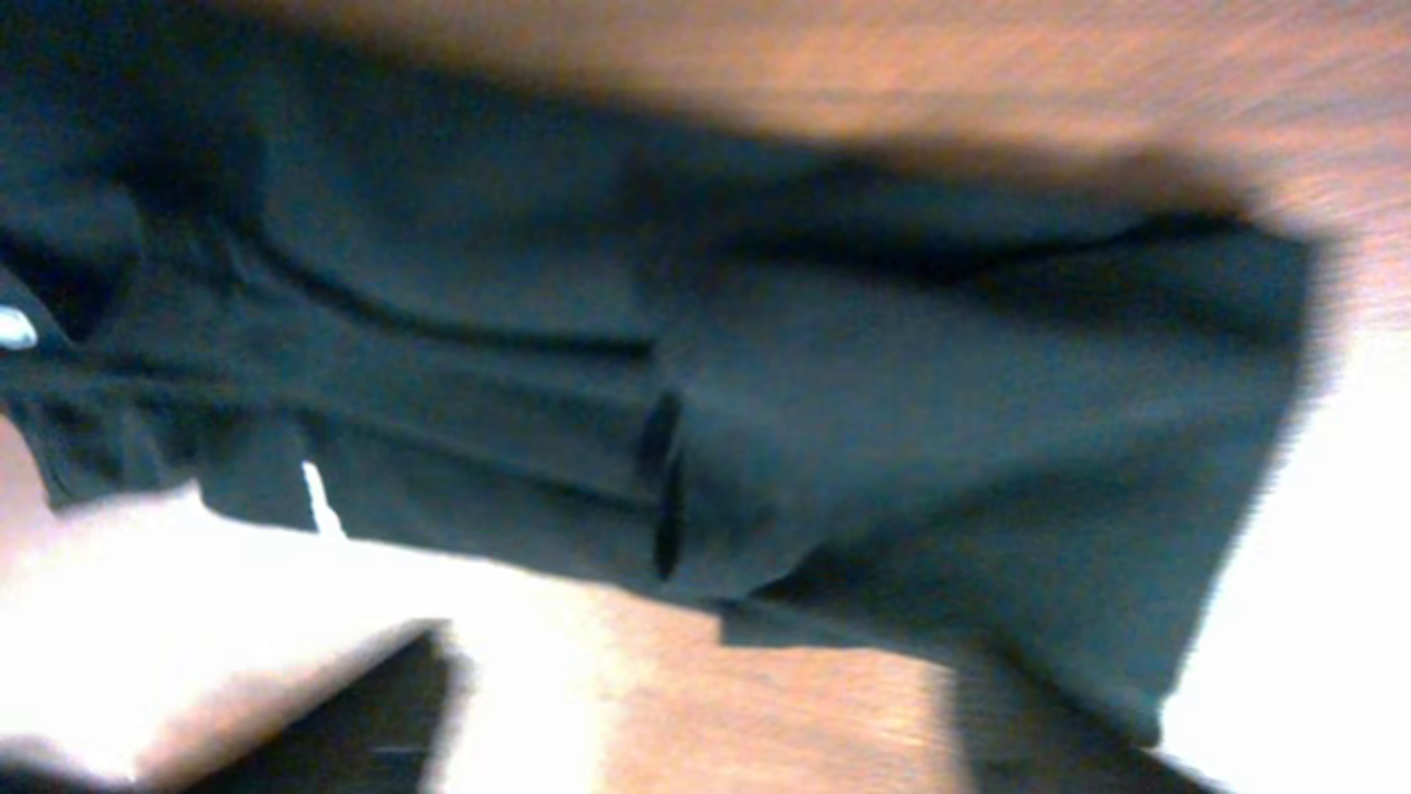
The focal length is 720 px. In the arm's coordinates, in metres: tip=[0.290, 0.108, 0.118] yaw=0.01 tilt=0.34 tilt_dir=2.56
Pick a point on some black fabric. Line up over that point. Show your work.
Black fabric: pixel (757, 378)
Going straight down, the gripper lands at: (806, 442)
Offset right in the picture ≈ -0.014 m
Offset up in the picture ≈ 0.016 m
Picture right, in the arm's axes = (cos(yaw), sin(yaw)) = (cos(0.01), sin(0.01)) = (1.000, 0.010)
Picture up, in the arm's axes = (-sin(yaw), cos(yaw)) = (-0.010, 1.000)
Move = offset right × picture right + offset up × picture up = -0.014 × (1.000, 0.010) + 0.016 × (-0.010, 1.000) = (-0.014, 0.016) m
Goal = tip + move = (0.290, 0.108) + (-0.014, 0.016) = (0.276, 0.124) m
Distance to move = √((-0.014)² + 0.016²) = 0.021 m
Lined up to begin with (within 0.02 m)? 0.021 ≥ 0.02, so no
